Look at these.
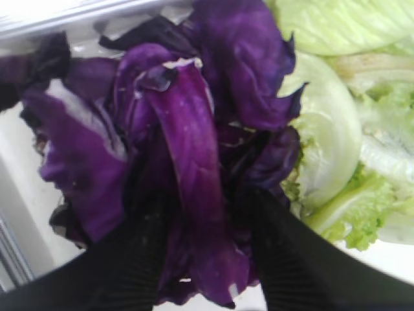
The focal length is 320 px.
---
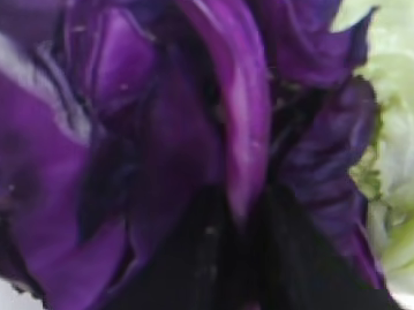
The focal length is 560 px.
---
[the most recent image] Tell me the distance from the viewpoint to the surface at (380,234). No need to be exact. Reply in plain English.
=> 0.15 m, roughly.
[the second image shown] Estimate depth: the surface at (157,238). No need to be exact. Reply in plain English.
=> About 0.13 m.
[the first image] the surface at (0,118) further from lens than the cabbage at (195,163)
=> Yep
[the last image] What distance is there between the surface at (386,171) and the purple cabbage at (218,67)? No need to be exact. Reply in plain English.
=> Best guess: 0.06 m.
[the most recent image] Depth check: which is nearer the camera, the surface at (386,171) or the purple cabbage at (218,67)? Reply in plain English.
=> I'd say the purple cabbage at (218,67).
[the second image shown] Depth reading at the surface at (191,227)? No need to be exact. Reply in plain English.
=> Around 0.10 m.
